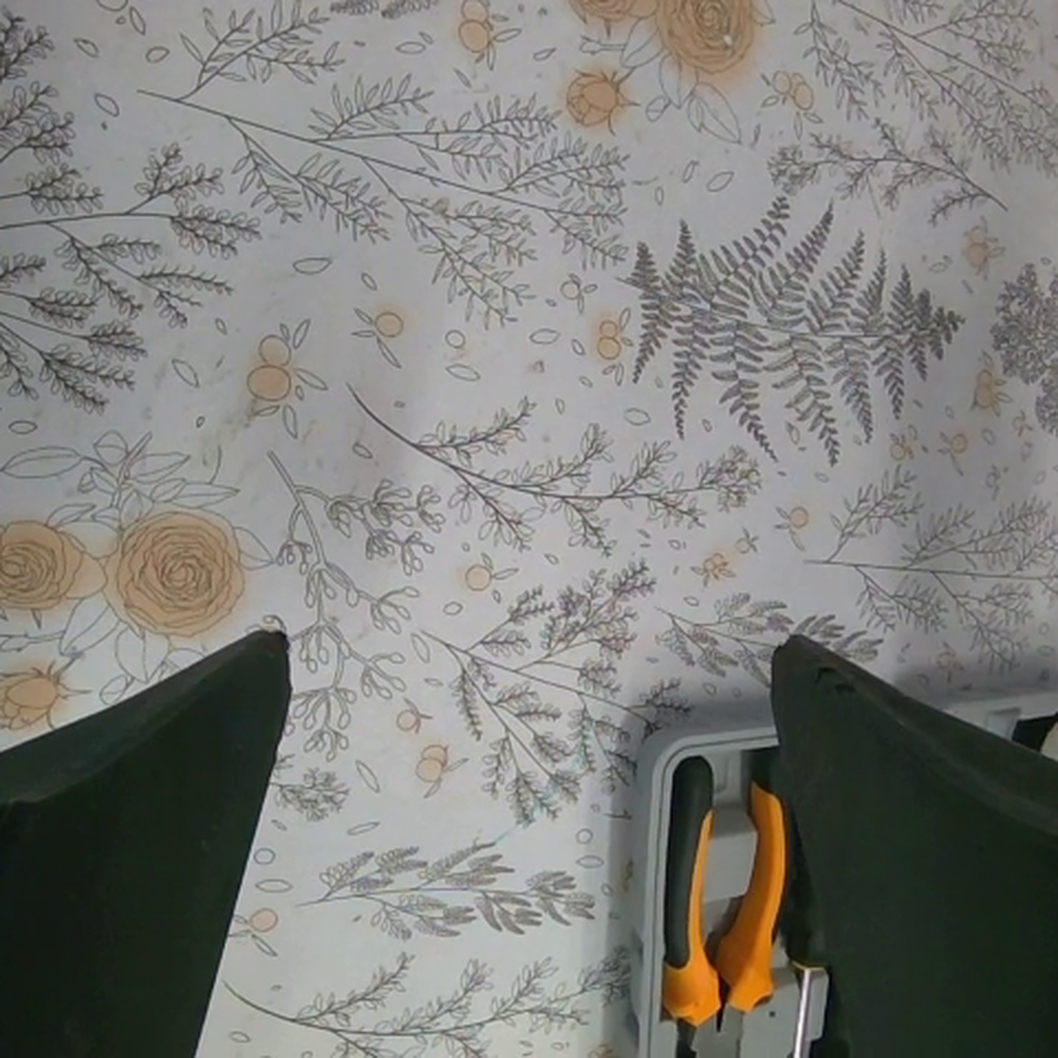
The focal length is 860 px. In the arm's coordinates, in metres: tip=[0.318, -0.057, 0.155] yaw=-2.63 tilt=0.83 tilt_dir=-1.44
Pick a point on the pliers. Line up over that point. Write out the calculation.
Pliers: pixel (702, 990)
Going straight down, the gripper lands at: (365, 549)
Gap right in the image: about 0.118 m
Gap up in the image: about -0.172 m
Image right, in the arm's axes = (cos(yaw), sin(yaw)) = (cos(-2.63), sin(-2.63)) = (-0.872, -0.490)
Image up, in the arm's axes = (-sin(yaw), cos(yaw)) = (0.490, -0.872)
Move = gap right * image right + gap up * image up = 0.118 * (-0.872, -0.490) + (-0.172) * (0.490, -0.872) = (-0.187, 0.092) m
New position = tip + move = (0.318, -0.057) + (-0.187, 0.092) = (0.131, 0.035) m
Distance to move = sqrt((-0.187)^2 + 0.092^2) = 0.208 m
Lined up before the move (within 0.02 m)? 0.208 >= 0.02, so no
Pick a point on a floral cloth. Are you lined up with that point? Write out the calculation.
Floral cloth: pixel (534, 358)
Going straight down, the gripper lands at: (365, 549)
Gap right in the image: about 0.059 m
Gap up in the image: about 0.063 m
Image right, in the arm's axes = (cos(yaw), sin(yaw)) = (cos(-2.63), sin(-2.63)) = (-0.872, -0.490)
Image up, in the arm's axes = (-sin(yaw), cos(yaw)) = (0.490, -0.872)
Move = gap right * image right + gap up * image up = 0.059 * (-0.872, -0.490) + 0.063 * (0.490, -0.872) = (-0.021, -0.084) m
New position = tip + move = (0.318, -0.057) + (-0.021, -0.084) = (0.297, -0.141) m
Distance to move = sqrt((-0.021)^2 + (-0.084)^2) = 0.087 m
Lined up (within 0.02 m)? 0.087 >= 0.02, so no
